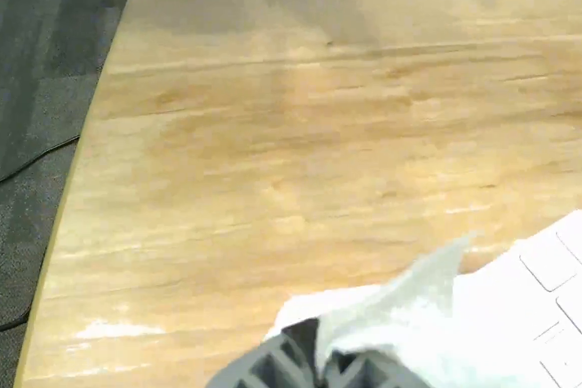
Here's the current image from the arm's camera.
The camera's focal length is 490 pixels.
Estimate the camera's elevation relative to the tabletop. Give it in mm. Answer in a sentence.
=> The camera is at 154 mm.
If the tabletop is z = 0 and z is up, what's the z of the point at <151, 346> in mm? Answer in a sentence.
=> Its height is 0 mm.
